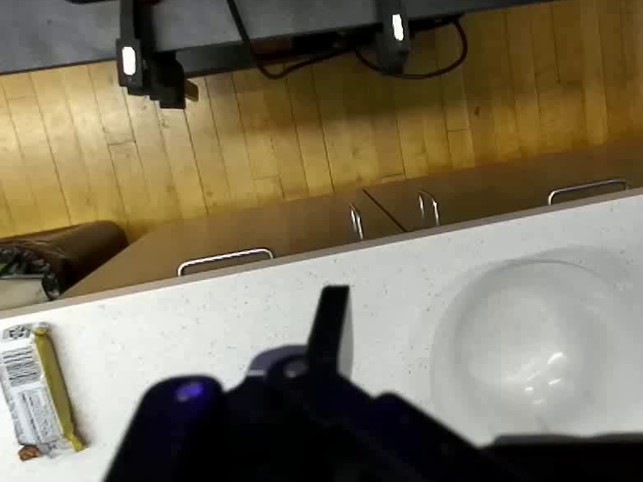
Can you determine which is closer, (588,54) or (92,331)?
(92,331)

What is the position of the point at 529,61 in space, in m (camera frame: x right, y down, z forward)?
(0.496, -0.430, 1.388)

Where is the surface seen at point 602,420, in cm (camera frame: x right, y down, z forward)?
(29.0, 18.7, 59.4)

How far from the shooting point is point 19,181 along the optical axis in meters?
1.402

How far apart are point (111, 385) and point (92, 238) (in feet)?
2.301

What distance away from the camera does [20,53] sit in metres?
0.486

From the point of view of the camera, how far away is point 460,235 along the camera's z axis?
0.574 metres

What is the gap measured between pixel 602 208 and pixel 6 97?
1257mm

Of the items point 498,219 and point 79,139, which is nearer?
point 498,219

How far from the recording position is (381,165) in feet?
4.660

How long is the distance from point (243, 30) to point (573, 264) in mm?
369

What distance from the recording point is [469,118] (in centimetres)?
140.7

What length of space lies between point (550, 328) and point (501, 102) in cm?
93.3

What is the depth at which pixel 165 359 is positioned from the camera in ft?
1.915

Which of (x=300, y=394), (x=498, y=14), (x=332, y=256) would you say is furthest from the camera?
(x=498, y=14)

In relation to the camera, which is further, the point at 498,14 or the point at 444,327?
the point at 498,14

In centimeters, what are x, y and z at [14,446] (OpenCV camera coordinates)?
(-27.7, 18.8, 59.4)

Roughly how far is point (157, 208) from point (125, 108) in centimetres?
22.6

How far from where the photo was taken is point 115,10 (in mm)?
483

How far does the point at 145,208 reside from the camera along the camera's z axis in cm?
142.3

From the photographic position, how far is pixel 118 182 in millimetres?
1409

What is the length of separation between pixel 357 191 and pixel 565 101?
57.3 centimetres

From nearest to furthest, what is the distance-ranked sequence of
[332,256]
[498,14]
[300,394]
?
[300,394] → [332,256] → [498,14]
